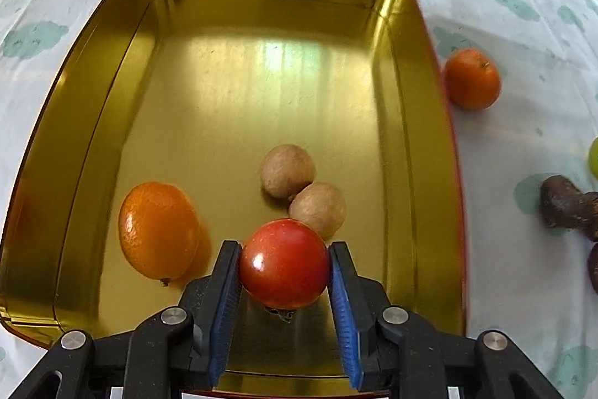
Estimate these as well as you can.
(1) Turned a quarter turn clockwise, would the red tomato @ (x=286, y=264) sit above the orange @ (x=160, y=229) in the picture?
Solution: No.
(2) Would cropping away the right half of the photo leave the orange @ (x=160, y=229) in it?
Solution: Yes.
